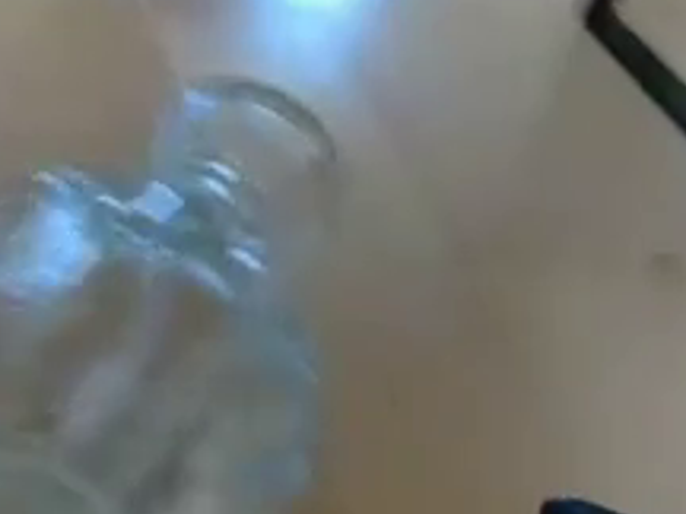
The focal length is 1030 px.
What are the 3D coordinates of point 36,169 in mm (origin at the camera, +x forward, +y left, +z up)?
(219, 67, 20)

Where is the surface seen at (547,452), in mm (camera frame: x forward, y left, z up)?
(195, -35, -35)

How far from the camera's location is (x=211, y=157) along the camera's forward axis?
9.29 inches

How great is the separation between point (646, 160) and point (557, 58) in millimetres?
47

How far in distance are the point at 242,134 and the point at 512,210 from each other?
0.208ft

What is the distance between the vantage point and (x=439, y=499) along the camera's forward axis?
0.179 m

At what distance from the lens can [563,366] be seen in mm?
214

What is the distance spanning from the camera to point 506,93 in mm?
290

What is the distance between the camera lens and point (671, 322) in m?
0.233

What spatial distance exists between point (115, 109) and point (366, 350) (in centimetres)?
8.8

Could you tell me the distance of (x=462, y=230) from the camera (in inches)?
9.44

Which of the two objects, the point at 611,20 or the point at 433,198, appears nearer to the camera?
the point at 433,198

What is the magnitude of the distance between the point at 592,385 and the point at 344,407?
0.051m

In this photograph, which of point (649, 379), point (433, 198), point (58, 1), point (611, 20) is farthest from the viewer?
point (611, 20)

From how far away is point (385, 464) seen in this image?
18.2 cm

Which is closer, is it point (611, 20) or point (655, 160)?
point (655, 160)

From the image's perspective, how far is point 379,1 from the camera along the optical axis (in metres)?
0.315

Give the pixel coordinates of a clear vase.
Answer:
(84,429)
